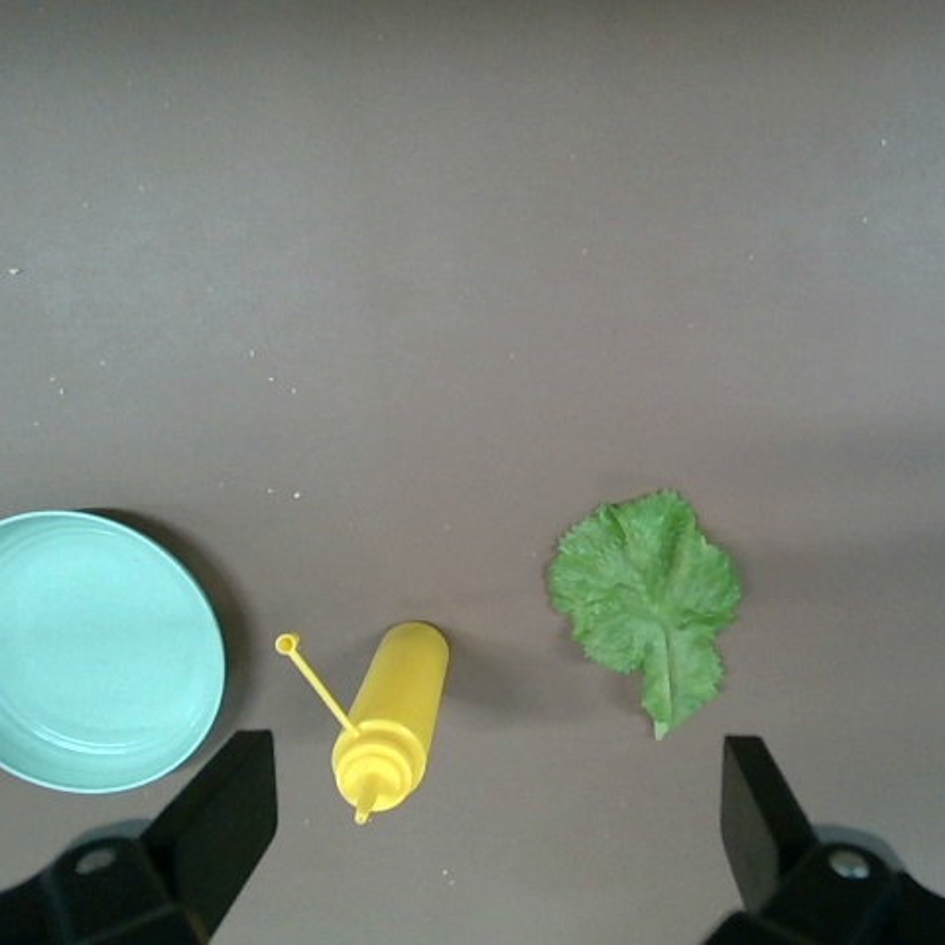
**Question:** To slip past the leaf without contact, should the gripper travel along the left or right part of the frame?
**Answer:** Left

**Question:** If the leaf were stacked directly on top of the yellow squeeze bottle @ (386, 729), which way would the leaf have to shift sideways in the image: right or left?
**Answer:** Left

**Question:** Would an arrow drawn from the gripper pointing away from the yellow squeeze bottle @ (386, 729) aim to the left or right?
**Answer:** Right

